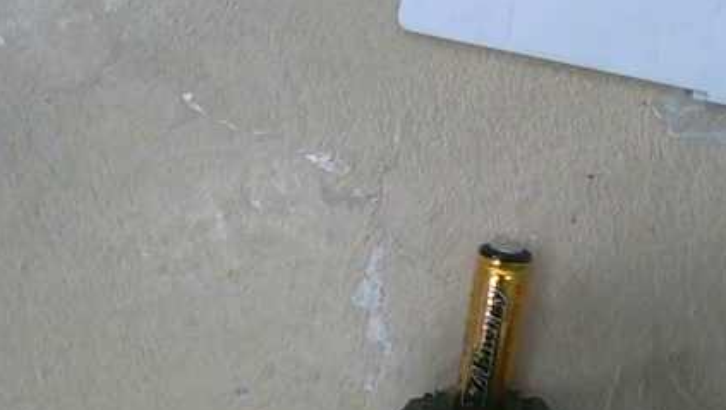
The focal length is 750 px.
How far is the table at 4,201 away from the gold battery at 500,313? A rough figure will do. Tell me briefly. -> About 4 inches.
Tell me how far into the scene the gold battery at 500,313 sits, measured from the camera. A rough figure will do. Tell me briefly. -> The gold battery at 500,313 sits about 5 inches away.
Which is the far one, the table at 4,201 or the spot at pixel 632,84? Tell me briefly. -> The table at 4,201 is the farther one.
